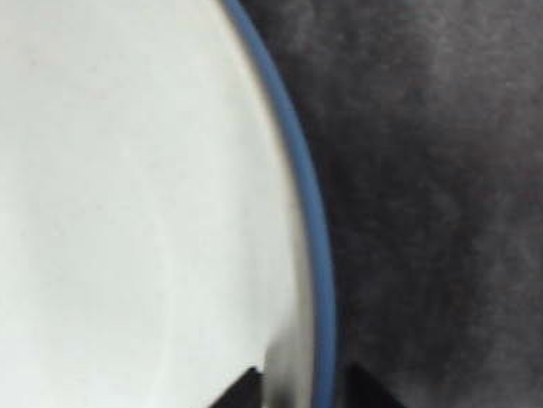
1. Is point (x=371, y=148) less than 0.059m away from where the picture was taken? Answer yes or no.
No
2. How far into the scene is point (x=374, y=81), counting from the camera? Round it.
0.13m
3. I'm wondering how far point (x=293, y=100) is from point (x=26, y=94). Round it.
0.06m
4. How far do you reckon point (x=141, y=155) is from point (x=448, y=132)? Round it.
0.06m
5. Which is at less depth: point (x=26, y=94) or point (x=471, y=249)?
Point (x=471, y=249)
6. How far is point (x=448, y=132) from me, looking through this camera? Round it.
0.12m
